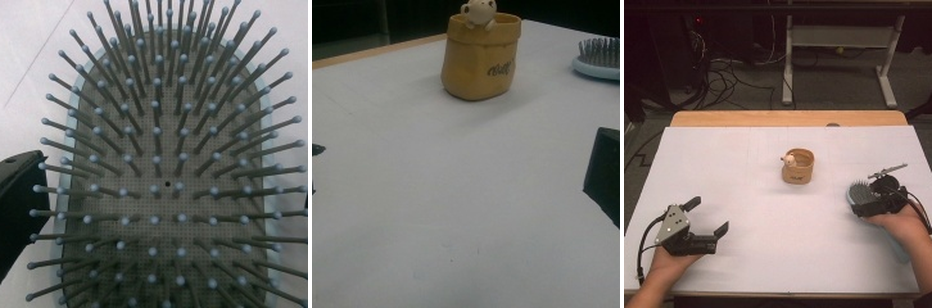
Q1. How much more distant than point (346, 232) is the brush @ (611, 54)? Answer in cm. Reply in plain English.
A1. by 32.1cm

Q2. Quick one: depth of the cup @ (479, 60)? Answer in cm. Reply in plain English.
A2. Around 38.9cm.

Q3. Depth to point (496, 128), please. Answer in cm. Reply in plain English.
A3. The depth is 36.4cm.

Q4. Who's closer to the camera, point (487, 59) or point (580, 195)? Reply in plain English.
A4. Pretty sure it's point (580, 195).

